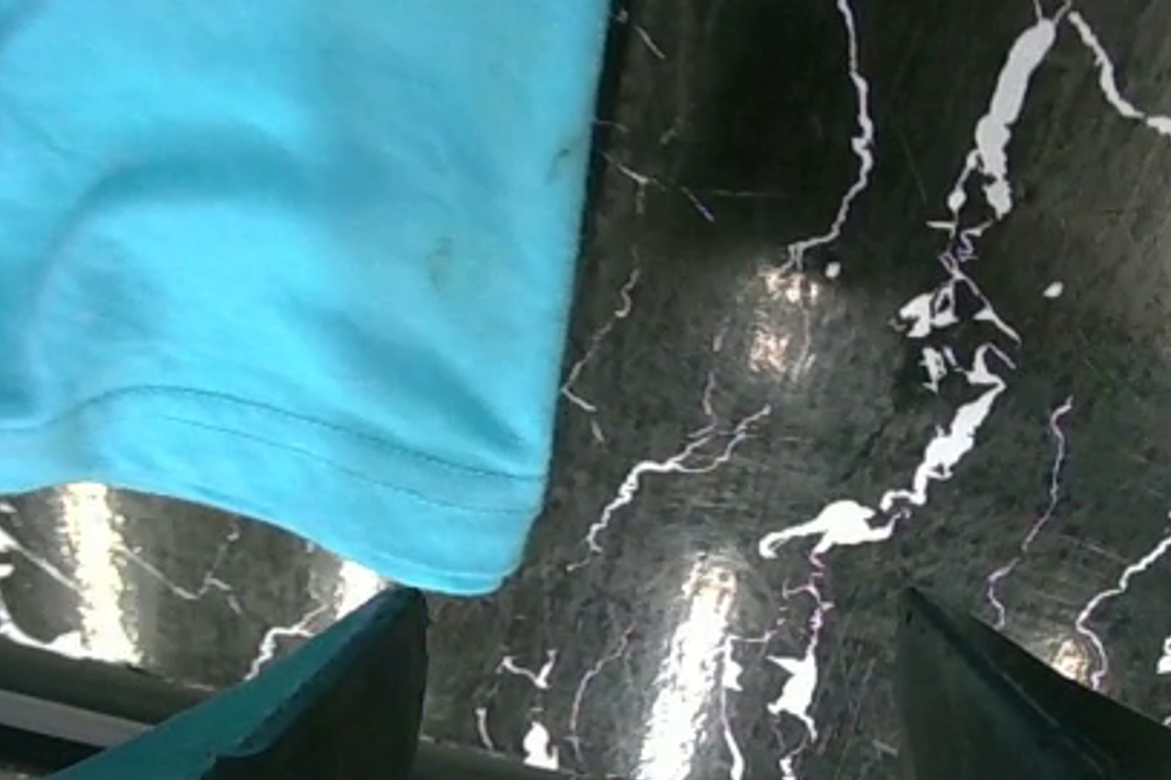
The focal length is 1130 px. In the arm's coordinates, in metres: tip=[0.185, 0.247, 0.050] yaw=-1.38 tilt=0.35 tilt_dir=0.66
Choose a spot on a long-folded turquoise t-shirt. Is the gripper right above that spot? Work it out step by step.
Long-folded turquoise t-shirt: at (168, 93)
Spot straight below the gripper: (699, 449)
Gap right in the image ≈ -0.073 m
Gap up in the image ≈ 0.058 m
Image right, in the arm's axes = (cos(yaw), sin(yaw)) = (cos(-1.38), sin(-1.38)) = (0.190, -0.982)
Image up, in the arm's axes = (-sin(yaw), cos(yaw)) = (0.982, 0.190)
Move = gap right · image right + gap up · image up = -0.073 · (0.190, -0.982) + 0.058 · (0.982, 0.190) = (0.043, 0.083) m
New position = tip + move = (0.185, 0.247) + (0.043, 0.083) = (0.228, 0.330) m
Distance to move = √(0.043² + 0.083²) = 0.093 m
Lined up (within 0.02 m)? 0.093 ≥ 0.02, so no
